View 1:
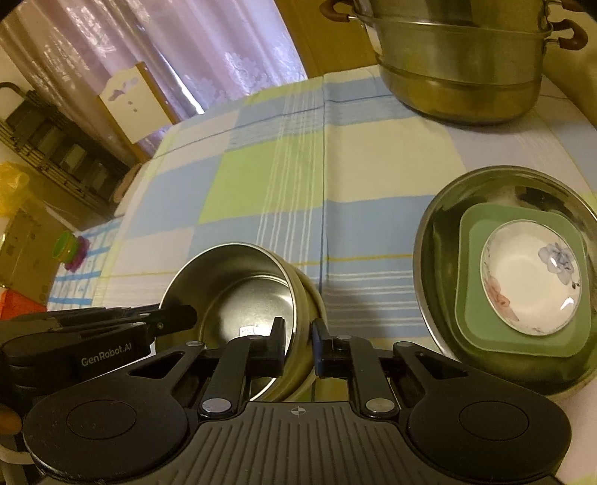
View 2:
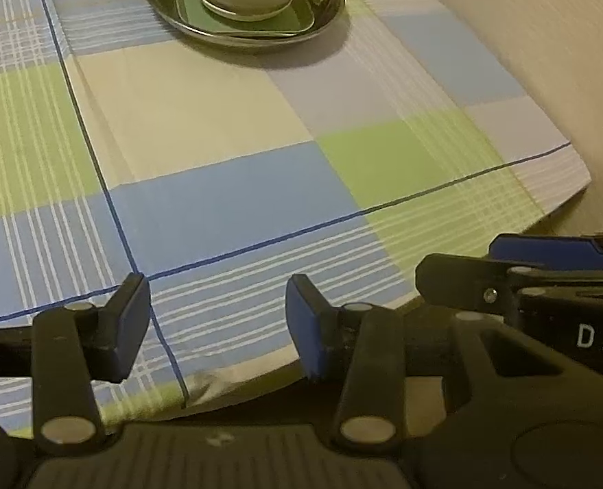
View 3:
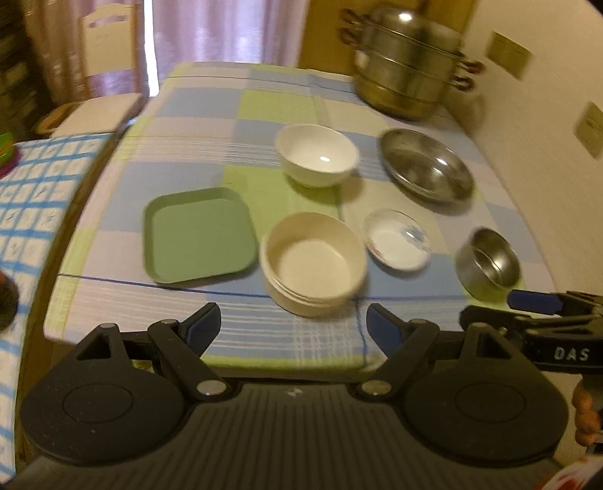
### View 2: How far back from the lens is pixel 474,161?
Close to 18.1 in.

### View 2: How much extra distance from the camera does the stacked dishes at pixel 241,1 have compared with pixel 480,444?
I'd say 14.4 in.

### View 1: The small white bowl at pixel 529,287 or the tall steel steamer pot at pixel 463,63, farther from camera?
It would be the tall steel steamer pot.

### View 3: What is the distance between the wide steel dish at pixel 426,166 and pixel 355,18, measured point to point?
~17.2 in

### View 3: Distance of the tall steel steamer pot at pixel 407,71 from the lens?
It's 20.7 in away.

